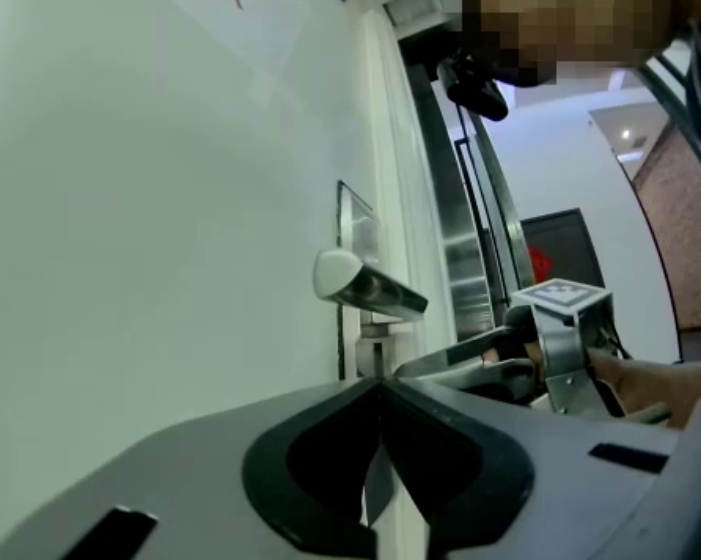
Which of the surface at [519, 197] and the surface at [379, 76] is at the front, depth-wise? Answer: surface at [379, 76]
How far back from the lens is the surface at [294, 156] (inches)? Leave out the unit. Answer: 7.0
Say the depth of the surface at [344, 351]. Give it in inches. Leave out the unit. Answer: 7.4
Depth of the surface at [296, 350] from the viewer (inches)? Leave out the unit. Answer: 6.0
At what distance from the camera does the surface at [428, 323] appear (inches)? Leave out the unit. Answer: 10.9
